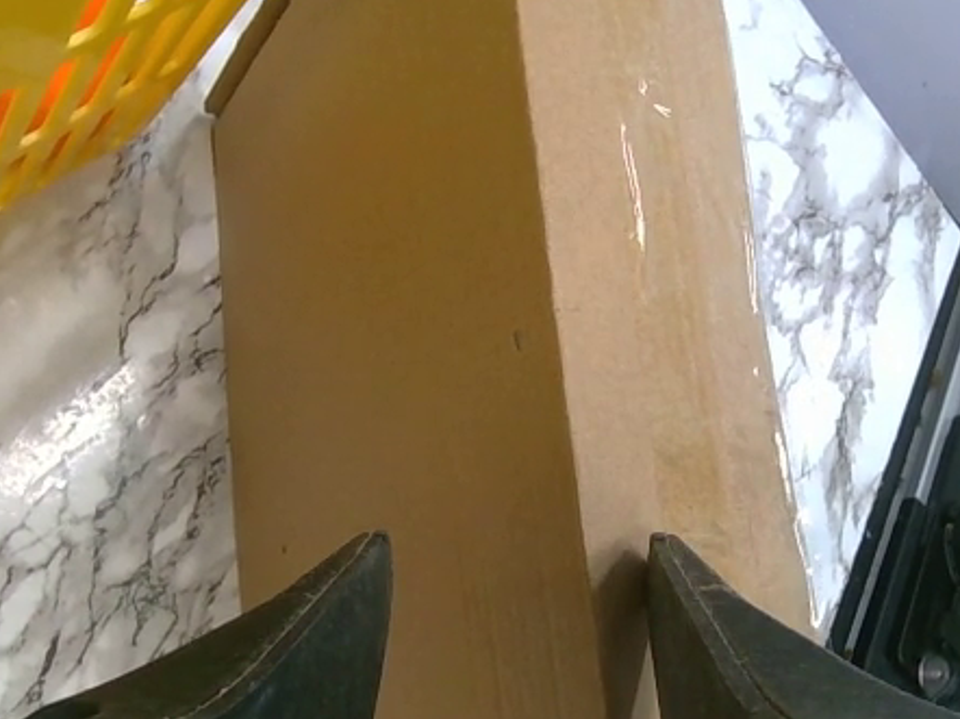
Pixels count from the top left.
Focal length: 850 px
(1) how far is the box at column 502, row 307 in front of gripper along the direction its pointing
Solution: 4 cm
